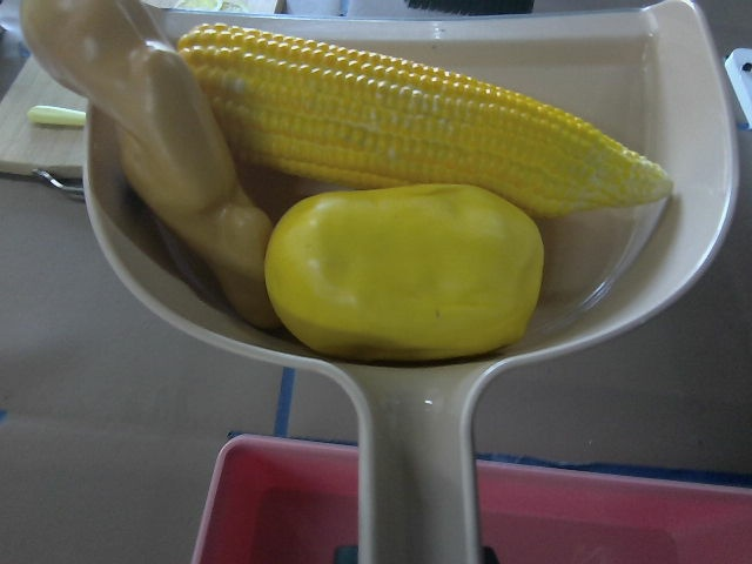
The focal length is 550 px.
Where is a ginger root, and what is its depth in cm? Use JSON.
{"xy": [176, 152], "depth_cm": 15.7}
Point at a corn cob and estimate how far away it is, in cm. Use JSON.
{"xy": [400, 119], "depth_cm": 17.3}
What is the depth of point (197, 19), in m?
0.21
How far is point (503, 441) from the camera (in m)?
0.42
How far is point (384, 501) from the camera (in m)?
0.12
